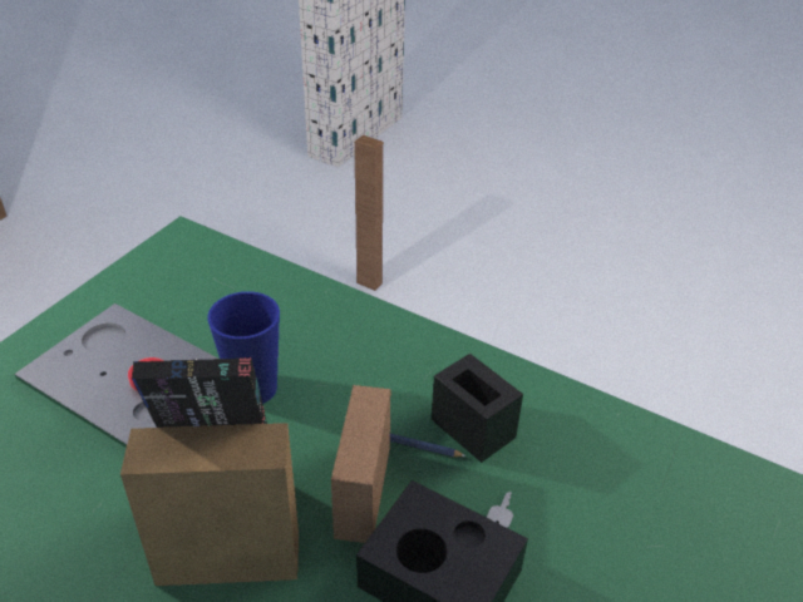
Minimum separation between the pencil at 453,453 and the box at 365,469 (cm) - 0.6 centimeters
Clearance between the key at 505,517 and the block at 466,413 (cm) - 4.4 centimeters
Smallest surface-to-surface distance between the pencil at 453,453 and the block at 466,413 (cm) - 0.8 centimeters
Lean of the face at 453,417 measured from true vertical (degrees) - 0 degrees
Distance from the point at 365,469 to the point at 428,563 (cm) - 10.5 centimeters
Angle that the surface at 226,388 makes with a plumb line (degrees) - 18 degrees
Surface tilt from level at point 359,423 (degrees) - 0 degrees
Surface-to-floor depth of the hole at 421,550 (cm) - 3.9 centimeters
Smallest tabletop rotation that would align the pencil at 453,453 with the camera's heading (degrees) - 74 degrees
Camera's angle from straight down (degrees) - 49 degrees
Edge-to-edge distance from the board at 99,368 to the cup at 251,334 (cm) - 1.4 centimeters
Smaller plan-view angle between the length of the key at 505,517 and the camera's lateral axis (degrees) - 66 degrees
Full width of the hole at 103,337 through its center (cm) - 4.9 centimeters
